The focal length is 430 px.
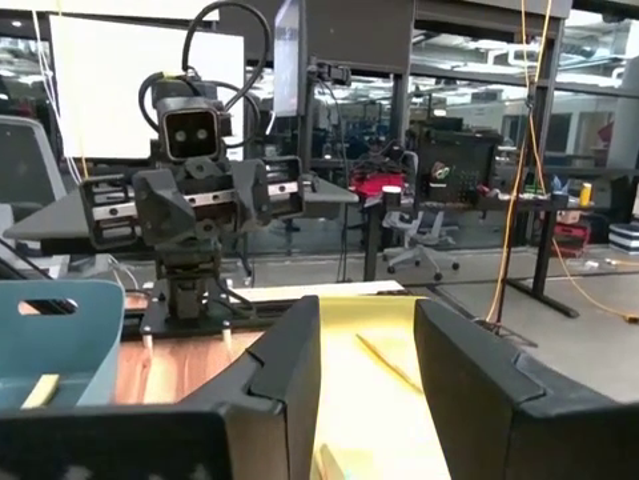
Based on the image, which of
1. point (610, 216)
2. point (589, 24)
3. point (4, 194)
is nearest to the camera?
point (4, 194)

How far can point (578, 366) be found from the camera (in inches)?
89.53

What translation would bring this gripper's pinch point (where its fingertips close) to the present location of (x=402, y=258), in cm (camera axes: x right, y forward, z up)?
(69.8, 352.7, -13.4)

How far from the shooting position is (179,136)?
0.384m

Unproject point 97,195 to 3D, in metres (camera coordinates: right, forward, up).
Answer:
(-0.183, 0.362, 0.037)

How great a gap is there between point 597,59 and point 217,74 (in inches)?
160.23

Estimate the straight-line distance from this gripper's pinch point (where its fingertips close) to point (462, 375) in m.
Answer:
0.035

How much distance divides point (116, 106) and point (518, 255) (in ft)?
11.485

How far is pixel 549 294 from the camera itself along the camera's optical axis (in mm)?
3322

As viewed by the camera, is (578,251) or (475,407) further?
(578,251)

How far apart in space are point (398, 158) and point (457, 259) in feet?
4.233

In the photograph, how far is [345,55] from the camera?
3414 mm

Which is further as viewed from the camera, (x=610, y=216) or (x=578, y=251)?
(x=610, y=216)

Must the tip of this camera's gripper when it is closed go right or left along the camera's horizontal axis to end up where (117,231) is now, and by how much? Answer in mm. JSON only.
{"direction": "left", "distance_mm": 183}

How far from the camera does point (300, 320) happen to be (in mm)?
88

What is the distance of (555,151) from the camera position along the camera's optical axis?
15.310ft

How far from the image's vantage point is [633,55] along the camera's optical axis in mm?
4508

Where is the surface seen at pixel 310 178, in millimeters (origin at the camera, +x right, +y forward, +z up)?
(-23, 1262, 181)

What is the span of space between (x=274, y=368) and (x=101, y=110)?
2.866 metres

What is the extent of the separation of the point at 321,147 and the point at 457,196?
1.424 meters

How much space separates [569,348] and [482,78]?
8.271 ft

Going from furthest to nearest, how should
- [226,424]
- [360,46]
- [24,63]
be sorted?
[360,46]
[24,63]
[226,424]

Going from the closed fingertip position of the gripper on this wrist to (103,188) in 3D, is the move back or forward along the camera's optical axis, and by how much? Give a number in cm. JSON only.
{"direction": "forward", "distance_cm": 25.6}

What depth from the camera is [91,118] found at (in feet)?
8.300

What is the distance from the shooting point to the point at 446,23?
363.3 centimetres

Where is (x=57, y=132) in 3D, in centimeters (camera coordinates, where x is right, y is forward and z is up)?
(-159.2, 266.9, 65.4)

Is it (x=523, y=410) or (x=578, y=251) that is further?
(x=578, y=251)
